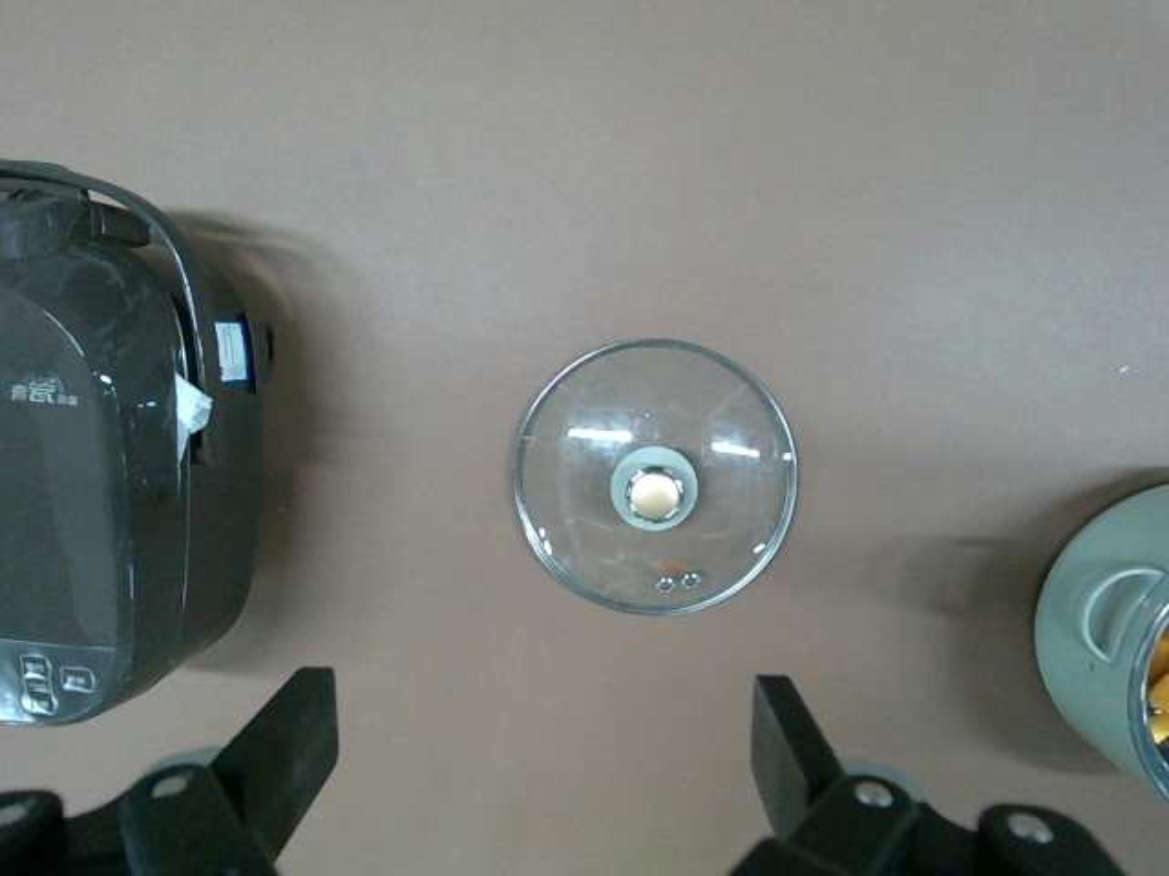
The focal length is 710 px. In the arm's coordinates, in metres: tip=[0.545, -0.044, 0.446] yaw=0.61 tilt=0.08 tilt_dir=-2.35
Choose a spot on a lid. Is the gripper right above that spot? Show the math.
Lid: at (654, 457)
Going straight down, the gripper lands at: (618, 469)
Gap right in the image ~ 0.030 m
Gap up in the image ~ 0.011 m
Image right, in the arm's axes = (cos(yaw), sin(yaw)) = (cos(0.61), sin(0.61)) = (0.820, 0.573)
Image up, in the arm's axes = (-sin(yaw), cos(yaw)) = (-0.573, 0.820)
Move = gap right * image right + gap up * image up = 0.030 * (0.820, 0.573) + 0.011 * (-0.573, 0.820) = (0.018, 0.026) m
Goal = tip + move = (0.545, -0.044) + (0.018, 0.026) = (0.563, -0.018) m
Length of the move = sqrt(0.018**2 + 0.026**2) = 0.032 m
Lined up (within 0.02 m)? 0.032 >= 0.02, so no
